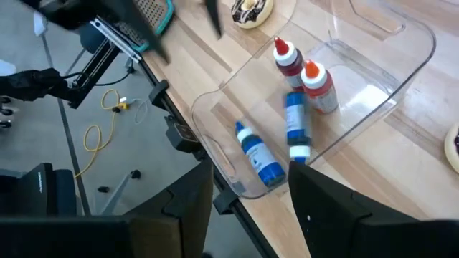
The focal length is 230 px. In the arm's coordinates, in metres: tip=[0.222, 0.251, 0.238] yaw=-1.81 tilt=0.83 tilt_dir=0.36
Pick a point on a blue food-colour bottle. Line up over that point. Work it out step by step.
Blue food-colour bottle: pixel (265, 164)
Where the gripper would land: (336, 190)
Error right in the picture: about -0.084 m
Error up in the picture: about 0.036 m
Picture right, in the arm's axes = (cos(yaw), sin(yaw)) = (cos(-1.81), sin(-1.81)) = (-0.237, -0.972)
Picture up, in the arm's axes = (-sin(yaw), cos(yaw)) = (0.972, -0.237)
Move = error right * picture right + error up * picture up = -0.084 * (-0.237, -0.972) + 0.036 * (0.972, -0.237) = (0.055, 0.073) m
Goal = tip + move = (0.222, 0.251) + (0.055, 0.073) = (0.277, 0.324) m
Distance to move = sqrt(0.055^2 + 0.073^2) = 0.091 m
Lined up before moving (within 0.02 m)? 0.091 >= 0.02, so no
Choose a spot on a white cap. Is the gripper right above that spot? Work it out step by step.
White cap: pixel (285, 59)
Where the gripper would land: (336, 190)
Error right in the picture: about -0.025 m
Error up in the picture: about 0.154 m
Picture right, in the arm's axes = (cos(yaw), sin(yaw)) = (cos(-1.81), sin(-1.81)) = (-0.237, -0.972)
Picture up, in the arm's axes = (-sin(yaw), cos(yaw)) = (0.972, -0.237)
Move = error right * picture right + error up * picture up = -0.025 * (-0.237, -0.972) + 0.154 * (0.972, -0.237) = (0.156, -0.012) m
Goal = tip + move = (0.222, 0.251) + (0.156, -0.012) = (0.378, 0.239) m
Distance to move = sqrt(0.156^2 + (-0.012)^2) = 0.156 m
Lined up (within 0.02 m)? 0.156 >= 0.02, so no
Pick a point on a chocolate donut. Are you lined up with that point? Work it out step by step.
Chocolate donut: pixel (251, 11)
Where the gripper would land: (336, 190)
Error right in the picture: about -0.103 m
Error up in the picture: about 0.324 m
Picture right, in the arm's axes = (cos(yaw), sin(yaw)) = (cos(-1.81), sin(-1.81)) = (-0.237, -0.972)
Picture up, in the arm's axes = (-sin(yaw), cos(yaw)) = (0.972, -0.237)
Move = error right * picture right + error up * picture up = -0.103 * (-0.237, -0.972) + 0.324 * (0.972, -0.237) = (0.339, 0.023) m
Goal = tip + move = (0.222, 0.251) + (0.339, 0.023) = (0.561, 0.274) m
Distance to move = sqrt(0.339^2 + 0.023^2) = 0.340 m
Lined up (within 0.02 m)? 0.340 >= 0.02, so no
